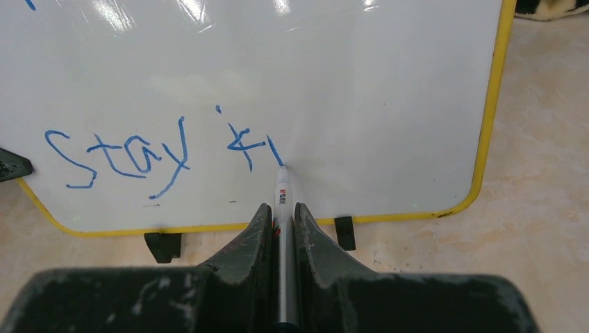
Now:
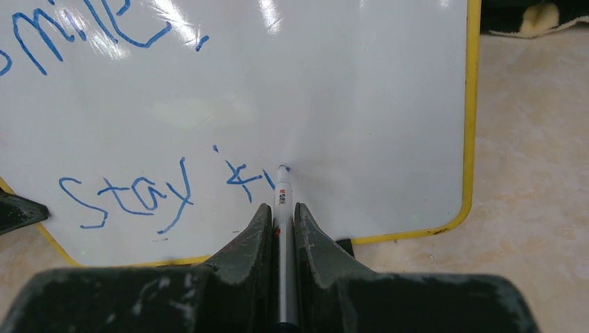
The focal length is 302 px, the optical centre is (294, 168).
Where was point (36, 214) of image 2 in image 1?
[19, 167]
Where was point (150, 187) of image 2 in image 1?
[144, 147]
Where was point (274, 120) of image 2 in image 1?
[284, 77]
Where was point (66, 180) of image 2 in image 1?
[53, 133]
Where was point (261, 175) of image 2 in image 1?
[264, 142]
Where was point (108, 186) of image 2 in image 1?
[98, 143]
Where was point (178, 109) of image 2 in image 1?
[180, 59]
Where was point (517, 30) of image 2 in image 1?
[533, 12]
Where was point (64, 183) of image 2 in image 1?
[51, 137]
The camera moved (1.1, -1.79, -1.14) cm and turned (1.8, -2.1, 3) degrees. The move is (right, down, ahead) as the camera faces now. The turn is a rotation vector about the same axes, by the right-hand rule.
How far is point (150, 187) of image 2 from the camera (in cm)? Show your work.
Match in image 1: (144, 147)
Lens distortion: small
Without the rotation = (144, 147) rotated by (-1.8, 2.1, -3) degrees = (157, 164)
Disparity in y = 164 - 187 = -23 px
Pixels from centre = 164 - 168 = -4 px
Depth = (focal length × move down - pixels from centre × move ahead) / disparity = (302 × (-1.79) - (-4) × (-1.14)) / (-23) = (-540.58 - 4.56) / (-23) = -545.14 / (-23) = 23.7 cm
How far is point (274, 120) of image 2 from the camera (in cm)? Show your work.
Match in image 1: (284, 77)
Lens distortion: small
Without the rotation = (284, 77) rotated by (-1.8, 2.1, -3) degrees = (291, 88)
Disparity in y = 88 - 120 = -32 px
Pixels from centre = 88 - 168 = -80 px
Depth = (focal length × move down - pixels from centre × move ahead) / disparity = (302 × (-1.79) - (-80) × (-1.14)) / (-32) = (-540.58 - 91.2) / (-32) = -631.78 / (-32) = 19.7 cm
